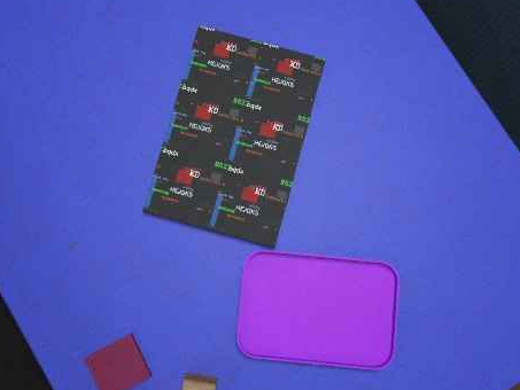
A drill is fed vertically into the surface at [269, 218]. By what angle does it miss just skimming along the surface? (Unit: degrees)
90
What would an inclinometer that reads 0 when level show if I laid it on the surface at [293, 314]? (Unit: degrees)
0
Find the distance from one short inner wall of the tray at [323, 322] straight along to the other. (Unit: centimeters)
18
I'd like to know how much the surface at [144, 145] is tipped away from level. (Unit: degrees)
0
